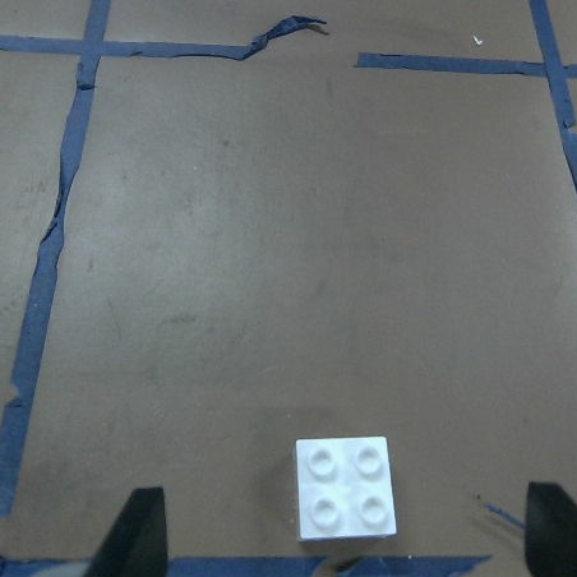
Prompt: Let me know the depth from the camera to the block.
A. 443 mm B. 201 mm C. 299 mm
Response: B. 201 mm

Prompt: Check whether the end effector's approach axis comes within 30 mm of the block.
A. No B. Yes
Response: B. Yes

